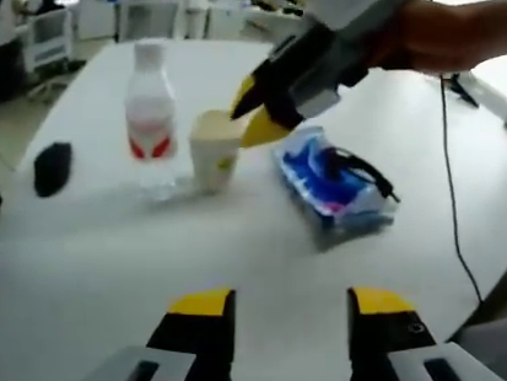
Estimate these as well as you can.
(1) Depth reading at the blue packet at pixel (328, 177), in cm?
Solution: 34.1
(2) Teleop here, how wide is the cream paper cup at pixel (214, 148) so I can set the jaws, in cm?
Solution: 5.3
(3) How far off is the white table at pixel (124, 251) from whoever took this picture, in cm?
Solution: 21.5
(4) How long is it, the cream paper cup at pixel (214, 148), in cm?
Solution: 10.1
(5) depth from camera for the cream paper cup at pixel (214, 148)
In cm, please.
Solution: 26.3
